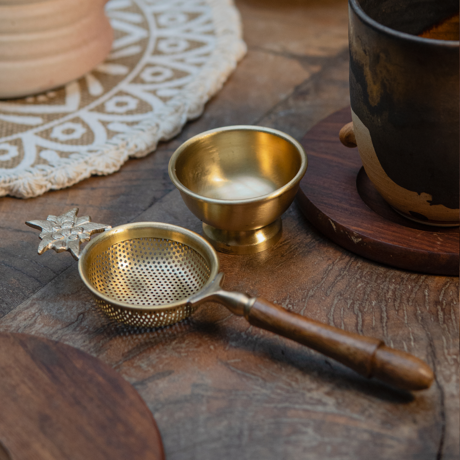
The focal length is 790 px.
Figure out the length of the brass tea strainer @ (194,279). In centimetres, please. Digits only.

19.8

Determine the length of the wooden handle of strainer @ (344,346). In centimetres, please. Digits only.

8.0

how big is the brass bowl rim @ (141,225) lengthwise
In centimetres, please. Digits only.

6.3

width of the perforated brass mesh bowl @ (147,271)? In centimetres, please. Digits only.

6.4

Determine the physical width of the brass bowl @ (239,183). In centimetres, please. Digits only.

6.6

Which is nearer in depth, the wooden handle of strainer @ (344,346) or the brass bowl rim @ (141,225)?

wooden handle of strainer

I'm wondering how far the perforated brass mesh bowl @ (147,271) is from the wooden handle of strainer @ (344,346). In centimetres, please. Digits only.

10.7

